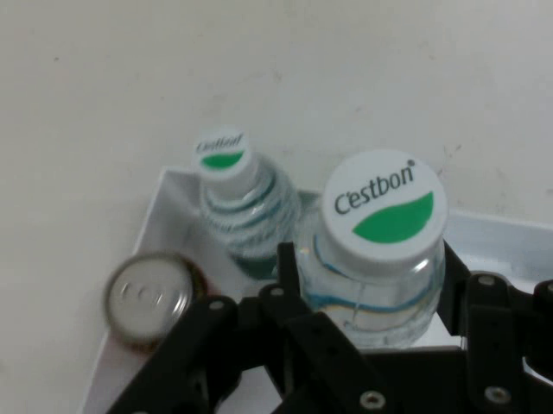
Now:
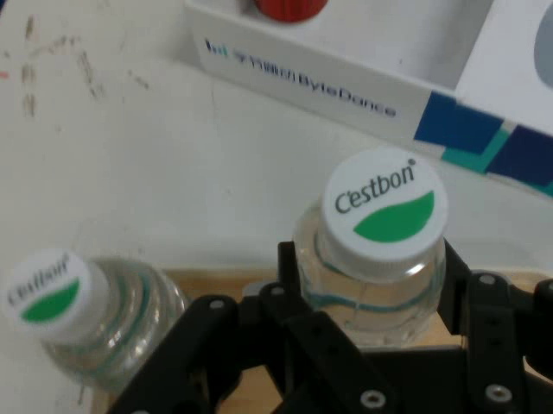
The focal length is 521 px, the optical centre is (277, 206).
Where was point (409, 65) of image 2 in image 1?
hidden
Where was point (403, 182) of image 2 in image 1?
moved
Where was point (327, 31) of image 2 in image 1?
hidden
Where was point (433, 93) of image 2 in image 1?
out of view
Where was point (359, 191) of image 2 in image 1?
moved
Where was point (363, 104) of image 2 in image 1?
out of view
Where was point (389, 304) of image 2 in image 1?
moved
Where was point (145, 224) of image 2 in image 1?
out of view
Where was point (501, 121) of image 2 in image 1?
out of view
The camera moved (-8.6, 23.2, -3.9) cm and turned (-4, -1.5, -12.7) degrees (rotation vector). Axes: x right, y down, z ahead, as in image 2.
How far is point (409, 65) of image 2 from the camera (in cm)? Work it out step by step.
In image 1: hidden, so can't triangulate
Estimated depth ≈ 44.8 cm
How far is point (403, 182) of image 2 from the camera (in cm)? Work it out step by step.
In image 1: it moved, so can't triangulate
Estimated depth ≈ 14.4 cm
